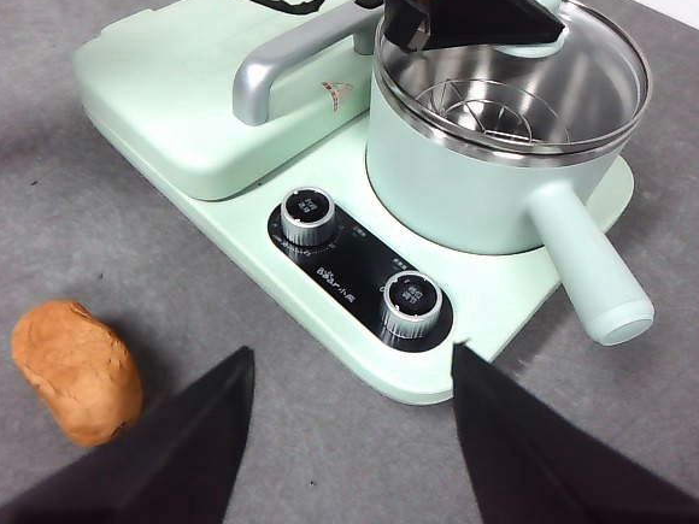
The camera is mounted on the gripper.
As seen in the photo, from the gripper the pot seen at (493, 141) is off to the right.
Carrying the pot seen at (493, 141) to the potato means a horizontal move to the left in the frame.
Horizontal side of the fingertips where the lid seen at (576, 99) appears: right
the on-screen vertical direction for getting the lid to the potato is down
